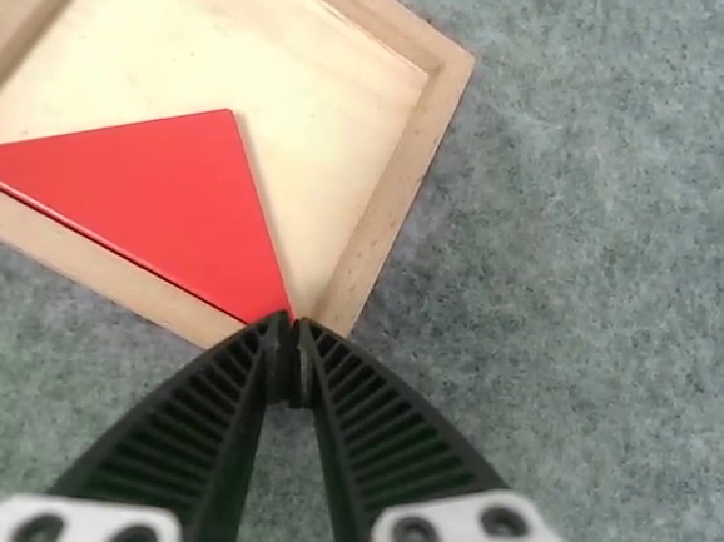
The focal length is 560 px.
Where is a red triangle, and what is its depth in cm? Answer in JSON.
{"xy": [160, 190], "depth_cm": 14.8}
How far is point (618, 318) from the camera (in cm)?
19.6
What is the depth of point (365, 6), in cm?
18.5
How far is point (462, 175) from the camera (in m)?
0.186
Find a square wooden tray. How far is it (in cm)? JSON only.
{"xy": [102, 34], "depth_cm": 15.7}
